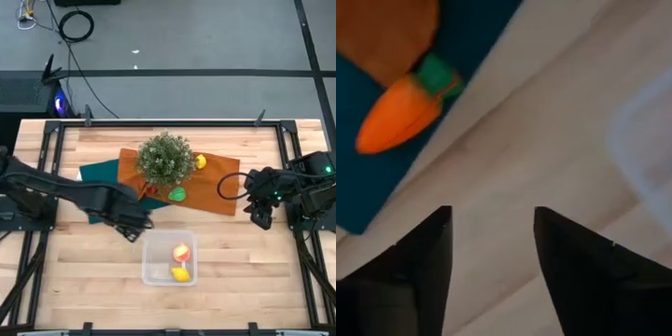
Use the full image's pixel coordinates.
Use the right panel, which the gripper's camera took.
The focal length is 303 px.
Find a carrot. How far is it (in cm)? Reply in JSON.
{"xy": [399, 114], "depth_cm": 21.7}
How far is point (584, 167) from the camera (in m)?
0.249
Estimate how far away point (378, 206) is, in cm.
26.6
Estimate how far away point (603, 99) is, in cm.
23.8
